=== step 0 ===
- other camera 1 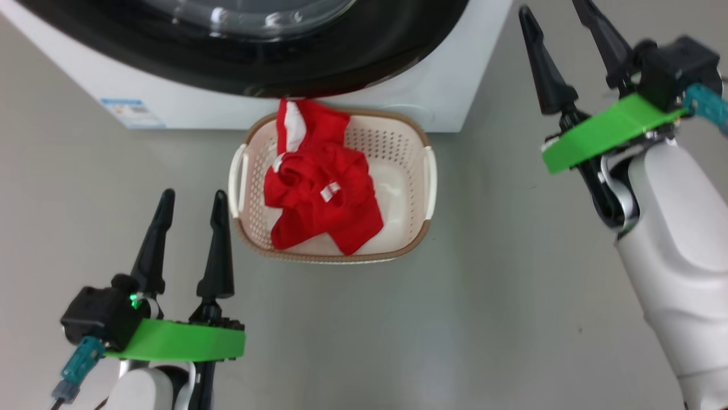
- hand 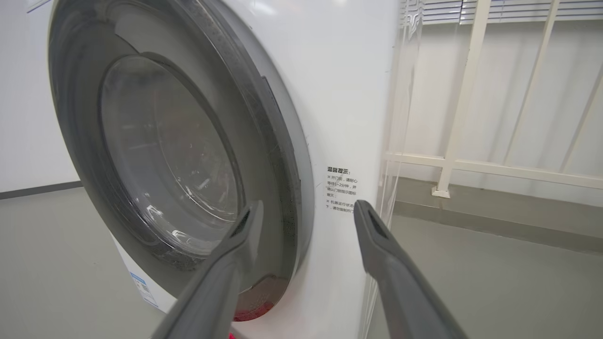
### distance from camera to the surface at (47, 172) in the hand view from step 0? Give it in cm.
Roughly 157.1 centimeters from the viewpoint.

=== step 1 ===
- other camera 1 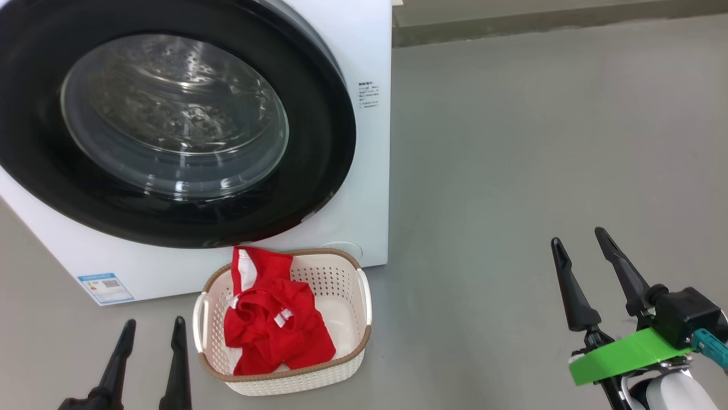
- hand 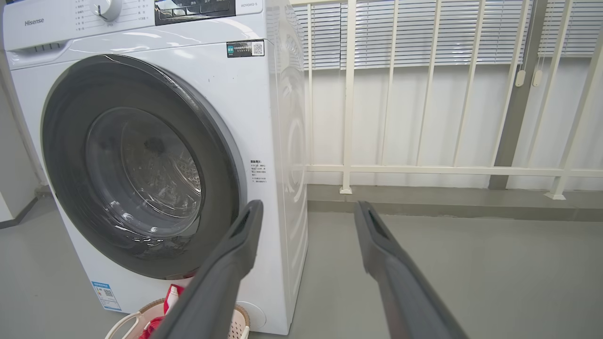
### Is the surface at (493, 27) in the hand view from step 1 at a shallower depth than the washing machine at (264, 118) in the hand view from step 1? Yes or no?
no

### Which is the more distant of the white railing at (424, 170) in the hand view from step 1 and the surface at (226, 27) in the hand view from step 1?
The white railing at (424, 170) in the hand view from step 1 is more distant.

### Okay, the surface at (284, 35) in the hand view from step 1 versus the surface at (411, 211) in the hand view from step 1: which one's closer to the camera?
the surface at (284, 35) in the hand view from step 1

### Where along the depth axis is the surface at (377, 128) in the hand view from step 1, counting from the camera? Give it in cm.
Looks like 149.1 centimeters.

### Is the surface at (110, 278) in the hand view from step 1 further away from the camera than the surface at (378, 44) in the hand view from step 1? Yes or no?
no

